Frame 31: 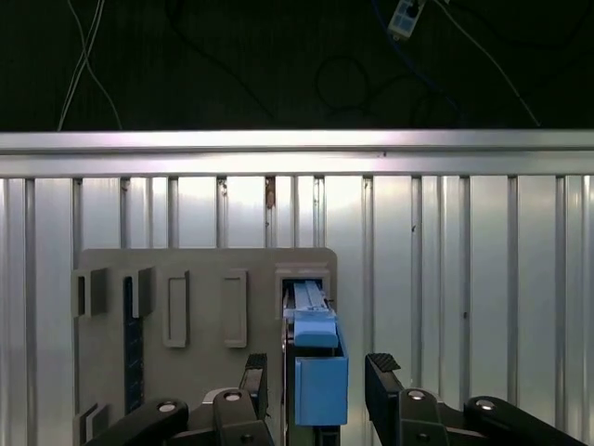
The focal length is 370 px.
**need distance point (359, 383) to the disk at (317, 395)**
176 mm

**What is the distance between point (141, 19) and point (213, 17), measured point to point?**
226 mm

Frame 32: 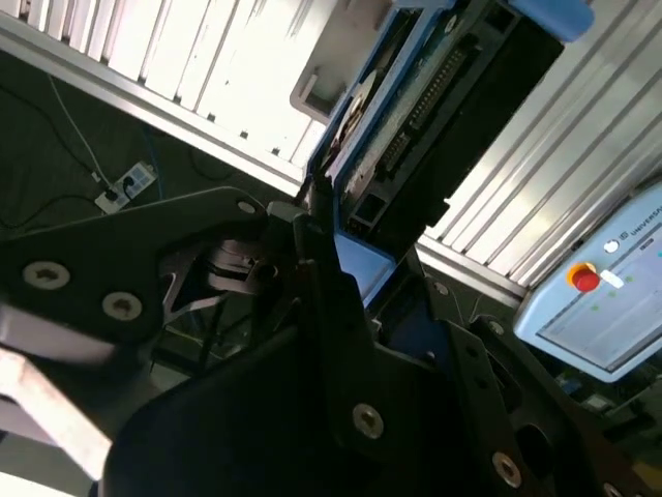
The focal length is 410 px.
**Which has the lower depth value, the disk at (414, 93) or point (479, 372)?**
point (479, 372)

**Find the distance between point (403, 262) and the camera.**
136 mm

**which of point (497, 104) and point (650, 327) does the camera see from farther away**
point (650, 327)

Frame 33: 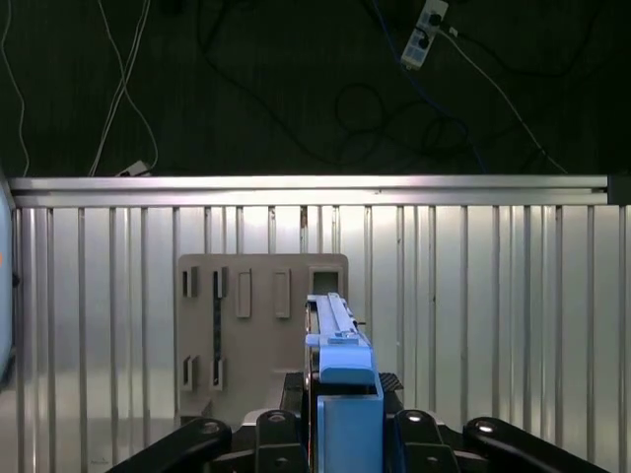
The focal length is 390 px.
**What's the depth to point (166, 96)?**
1316 mm

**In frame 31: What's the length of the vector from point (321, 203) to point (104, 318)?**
198 mm

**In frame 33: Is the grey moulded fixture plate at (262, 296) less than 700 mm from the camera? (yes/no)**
yes

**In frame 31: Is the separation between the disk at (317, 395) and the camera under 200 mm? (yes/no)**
yes

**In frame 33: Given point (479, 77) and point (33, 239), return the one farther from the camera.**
point (479, 77)

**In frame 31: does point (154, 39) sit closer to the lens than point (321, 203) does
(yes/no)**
no

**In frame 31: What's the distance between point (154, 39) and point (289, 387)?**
1250 mm

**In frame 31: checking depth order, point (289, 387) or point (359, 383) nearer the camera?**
point (289, 387)

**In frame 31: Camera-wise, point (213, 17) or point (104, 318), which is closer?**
point (104, 318)

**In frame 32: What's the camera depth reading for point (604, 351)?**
602 mm

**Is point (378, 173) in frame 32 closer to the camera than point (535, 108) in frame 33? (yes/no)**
yes

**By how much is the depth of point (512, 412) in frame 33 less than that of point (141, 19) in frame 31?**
645 mm

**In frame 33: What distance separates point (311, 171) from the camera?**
1313 mm

